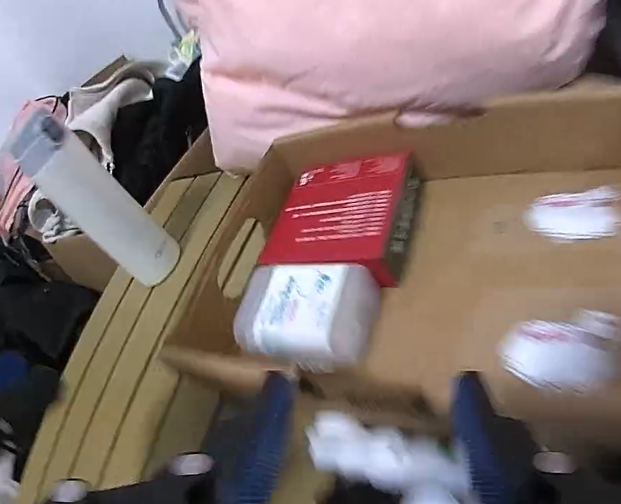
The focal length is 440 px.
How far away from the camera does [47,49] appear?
113.0 centimetres

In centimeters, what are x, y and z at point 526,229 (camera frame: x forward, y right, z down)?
(26.2, 14.2, -1.6)

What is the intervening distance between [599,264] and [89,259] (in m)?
0.756

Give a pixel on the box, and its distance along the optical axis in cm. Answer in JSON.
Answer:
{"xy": [592, 129], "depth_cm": 23.8}

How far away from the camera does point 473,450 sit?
0.083 m

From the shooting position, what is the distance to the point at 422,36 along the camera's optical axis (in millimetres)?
271

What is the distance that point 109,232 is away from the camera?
0.403m

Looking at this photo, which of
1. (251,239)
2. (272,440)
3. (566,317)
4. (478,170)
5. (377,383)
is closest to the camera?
(272,440)

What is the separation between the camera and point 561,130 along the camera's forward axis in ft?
0.821

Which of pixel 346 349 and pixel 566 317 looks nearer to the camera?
pixel 566 317

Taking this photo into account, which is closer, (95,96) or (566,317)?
(566,317)

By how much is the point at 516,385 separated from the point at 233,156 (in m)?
0.345

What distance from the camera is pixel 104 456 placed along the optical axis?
33.7 centimetres

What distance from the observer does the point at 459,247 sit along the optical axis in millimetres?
282

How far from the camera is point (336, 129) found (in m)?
0.333

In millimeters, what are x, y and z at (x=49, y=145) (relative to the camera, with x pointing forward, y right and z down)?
(332, -239, -96)

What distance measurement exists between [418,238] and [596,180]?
0.138 meters

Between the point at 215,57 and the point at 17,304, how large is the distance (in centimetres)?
62.3
